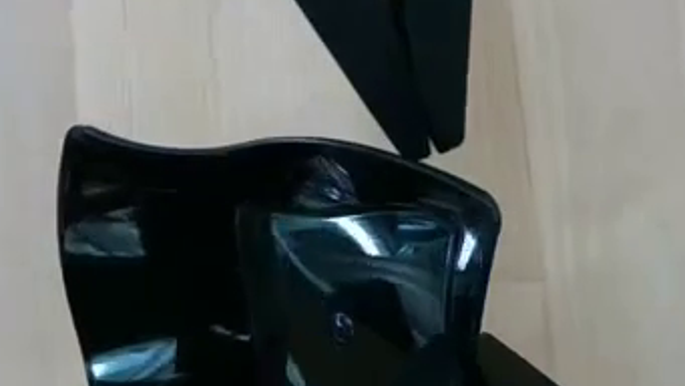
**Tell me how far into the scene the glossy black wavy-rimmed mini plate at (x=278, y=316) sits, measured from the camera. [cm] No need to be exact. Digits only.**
12

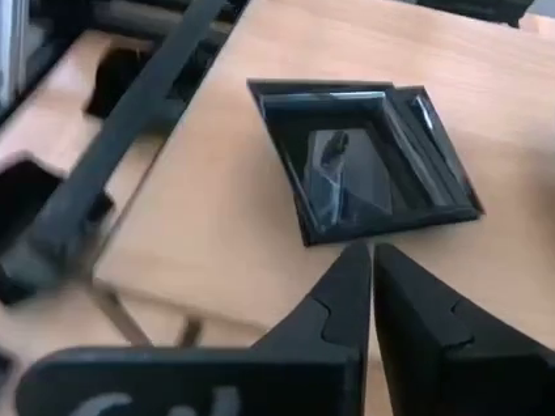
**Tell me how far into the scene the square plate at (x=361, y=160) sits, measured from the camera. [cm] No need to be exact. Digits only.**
16

